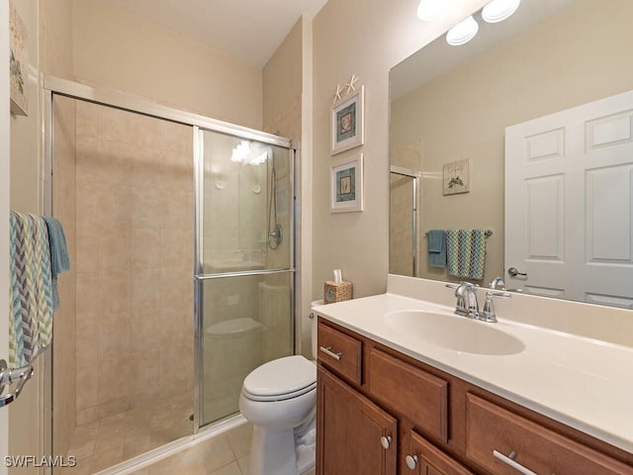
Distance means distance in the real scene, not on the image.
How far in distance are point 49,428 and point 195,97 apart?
2292 mm

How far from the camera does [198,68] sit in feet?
7.06

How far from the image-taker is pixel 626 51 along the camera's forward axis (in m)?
0.70

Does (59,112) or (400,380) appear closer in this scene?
(400,380)

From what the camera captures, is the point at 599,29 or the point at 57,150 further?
the point at 57,150

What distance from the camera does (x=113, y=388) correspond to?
1817 mm

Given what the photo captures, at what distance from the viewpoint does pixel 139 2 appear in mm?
1765

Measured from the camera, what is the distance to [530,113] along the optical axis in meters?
0.88

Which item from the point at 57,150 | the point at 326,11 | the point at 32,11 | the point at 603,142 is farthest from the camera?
the point at 326,11

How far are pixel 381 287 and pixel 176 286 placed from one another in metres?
1.64

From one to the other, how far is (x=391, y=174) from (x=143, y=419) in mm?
2308

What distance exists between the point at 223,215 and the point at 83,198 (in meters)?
0.97

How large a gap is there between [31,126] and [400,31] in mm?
1681

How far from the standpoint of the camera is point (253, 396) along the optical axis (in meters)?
1.19

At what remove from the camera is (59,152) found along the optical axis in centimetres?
133

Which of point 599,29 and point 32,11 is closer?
point 599,29

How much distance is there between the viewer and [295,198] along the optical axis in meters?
1.95

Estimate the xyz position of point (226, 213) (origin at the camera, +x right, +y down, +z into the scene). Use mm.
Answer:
(-606, -164, 1715)

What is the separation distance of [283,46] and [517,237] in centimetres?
224

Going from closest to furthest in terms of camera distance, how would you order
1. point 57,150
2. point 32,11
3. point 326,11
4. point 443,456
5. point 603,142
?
point 443,456 → point 603,142 → point 32,11 → point 57,150 → point 326,11

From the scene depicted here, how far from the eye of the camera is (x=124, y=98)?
4.24 ft

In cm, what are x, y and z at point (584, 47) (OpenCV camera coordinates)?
(82, -58, 77)

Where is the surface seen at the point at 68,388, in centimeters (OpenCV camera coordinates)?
(-149, 91, 153)
